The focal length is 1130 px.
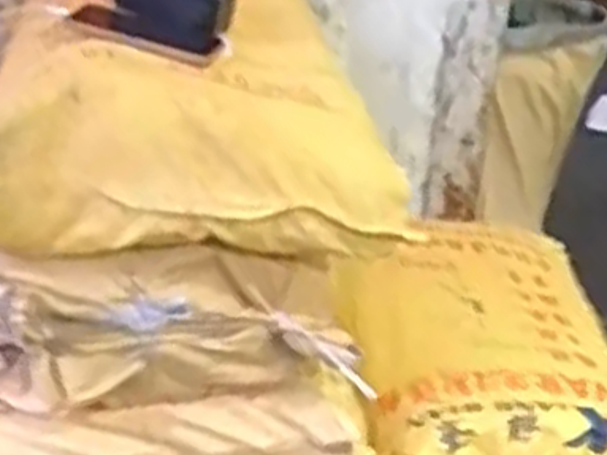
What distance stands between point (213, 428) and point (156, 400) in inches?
2.90

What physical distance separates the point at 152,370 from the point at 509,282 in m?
0.648

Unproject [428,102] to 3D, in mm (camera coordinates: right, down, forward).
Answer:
(192, -192, 1764)

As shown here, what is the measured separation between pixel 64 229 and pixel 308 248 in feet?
0.802

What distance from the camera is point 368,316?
5.520ft

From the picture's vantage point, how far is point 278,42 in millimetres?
1269

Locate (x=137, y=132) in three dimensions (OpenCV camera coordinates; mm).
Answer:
(-168, -96, 1143)

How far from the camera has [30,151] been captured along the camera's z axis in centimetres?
104.4

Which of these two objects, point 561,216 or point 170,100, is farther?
point 561,216

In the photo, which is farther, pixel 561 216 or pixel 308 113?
pixel 561 216

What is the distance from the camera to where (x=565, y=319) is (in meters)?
1.606

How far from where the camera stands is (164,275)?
1166 mm

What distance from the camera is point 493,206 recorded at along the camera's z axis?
2.068 meters

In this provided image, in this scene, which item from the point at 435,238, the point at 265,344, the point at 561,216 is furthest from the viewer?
the point at 561,216

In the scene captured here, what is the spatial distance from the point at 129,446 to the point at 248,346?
182 millimetres

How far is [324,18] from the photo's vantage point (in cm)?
172.3

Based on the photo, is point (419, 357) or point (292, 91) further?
point (419, 357)

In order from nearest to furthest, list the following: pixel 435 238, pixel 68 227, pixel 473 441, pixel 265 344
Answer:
1. pixel 68 227
2. pixel 265 344
3. pixel 473 441
4. pixel 435 238

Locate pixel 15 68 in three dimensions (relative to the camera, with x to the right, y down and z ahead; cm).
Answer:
(-31.5, -17.3, 123.3)

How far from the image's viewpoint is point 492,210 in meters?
2.074

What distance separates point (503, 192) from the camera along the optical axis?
81.80 inches

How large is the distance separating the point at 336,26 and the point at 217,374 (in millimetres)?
711

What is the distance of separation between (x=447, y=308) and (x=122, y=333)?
0.656 meters
